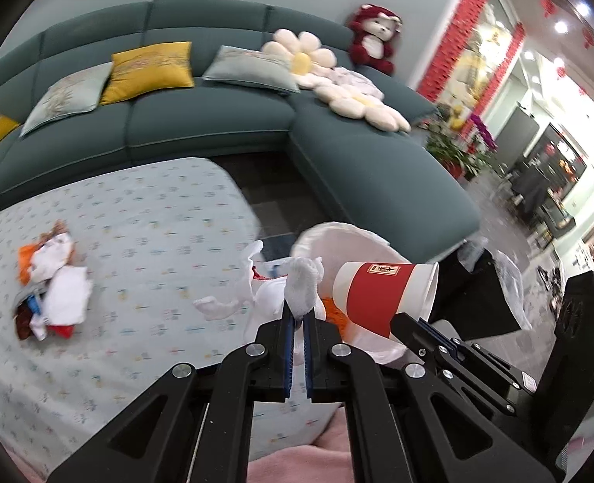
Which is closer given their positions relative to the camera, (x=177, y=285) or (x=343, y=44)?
(x=177, y=285)

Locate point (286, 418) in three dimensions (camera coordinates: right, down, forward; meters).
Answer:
(-0.014, 0.226, 0.244)

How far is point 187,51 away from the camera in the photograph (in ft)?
2.730

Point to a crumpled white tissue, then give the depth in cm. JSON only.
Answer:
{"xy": [302, 287], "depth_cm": 10.3}

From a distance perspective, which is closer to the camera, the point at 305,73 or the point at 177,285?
the point at 177,285

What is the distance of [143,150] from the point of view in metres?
0.705

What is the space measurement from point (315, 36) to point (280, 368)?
1.766 meters

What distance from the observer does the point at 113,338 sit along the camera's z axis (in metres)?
0.234

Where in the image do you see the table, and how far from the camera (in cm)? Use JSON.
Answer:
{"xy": [142, 230], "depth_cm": 34.8}

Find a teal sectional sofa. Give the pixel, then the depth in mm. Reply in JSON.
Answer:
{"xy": [219, 117], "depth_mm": 800}

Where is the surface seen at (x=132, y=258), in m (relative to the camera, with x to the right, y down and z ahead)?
(-0.260, 0.027, 0.314)

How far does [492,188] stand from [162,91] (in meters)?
4.571

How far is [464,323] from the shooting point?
83.2 centimetres

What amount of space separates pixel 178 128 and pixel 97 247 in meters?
0.615

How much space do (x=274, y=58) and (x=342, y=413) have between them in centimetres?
133.8

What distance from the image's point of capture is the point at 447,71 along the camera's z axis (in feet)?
4.296

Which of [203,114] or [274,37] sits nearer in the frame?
[203,114]

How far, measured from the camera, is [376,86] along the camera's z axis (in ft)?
4.393

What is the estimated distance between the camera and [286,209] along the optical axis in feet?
3.669

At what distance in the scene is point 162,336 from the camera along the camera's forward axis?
26.4 centimetres
